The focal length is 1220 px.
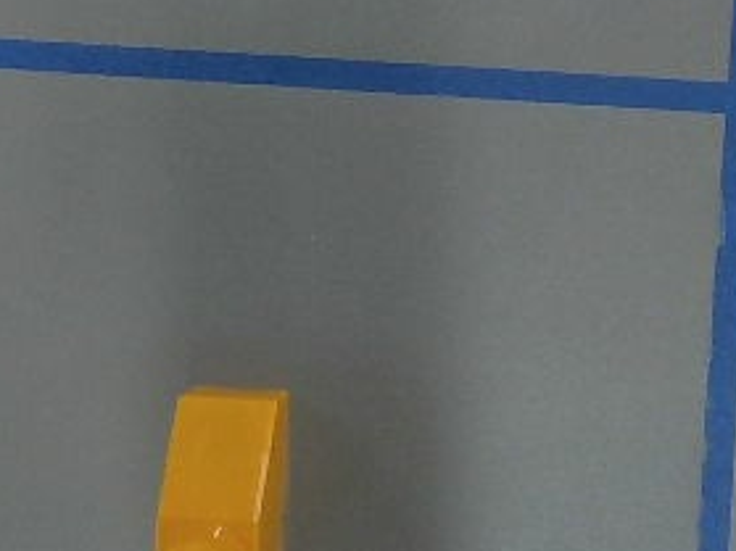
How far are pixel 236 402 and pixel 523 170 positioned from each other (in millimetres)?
115

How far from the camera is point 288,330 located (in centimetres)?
39.9

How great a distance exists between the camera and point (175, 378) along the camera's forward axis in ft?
1.330

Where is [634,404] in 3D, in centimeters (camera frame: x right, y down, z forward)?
(8.4, 4.1, 38.6)

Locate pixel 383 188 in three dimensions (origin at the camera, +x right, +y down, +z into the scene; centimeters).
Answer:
(0.5, -2.8, 39.1)

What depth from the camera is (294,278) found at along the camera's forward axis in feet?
1.303

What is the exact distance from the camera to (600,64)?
0.378 meters

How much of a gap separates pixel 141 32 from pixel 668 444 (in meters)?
0.214

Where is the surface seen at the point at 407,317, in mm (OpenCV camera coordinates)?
(13, 13, 394)

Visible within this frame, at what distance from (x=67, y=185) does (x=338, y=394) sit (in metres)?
0.112

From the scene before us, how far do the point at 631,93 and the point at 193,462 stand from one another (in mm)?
175

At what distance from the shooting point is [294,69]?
15.40 inches

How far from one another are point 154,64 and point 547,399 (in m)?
0.166

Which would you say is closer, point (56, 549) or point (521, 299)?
point (521, 299)

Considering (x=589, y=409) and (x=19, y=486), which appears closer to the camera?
(x=589, y=409)

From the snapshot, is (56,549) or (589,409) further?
(56,549)

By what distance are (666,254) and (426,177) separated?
80 mm

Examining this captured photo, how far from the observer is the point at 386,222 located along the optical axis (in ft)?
1.285

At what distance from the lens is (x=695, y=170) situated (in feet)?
1.237

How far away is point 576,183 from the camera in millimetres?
382

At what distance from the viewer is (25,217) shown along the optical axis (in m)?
0.407
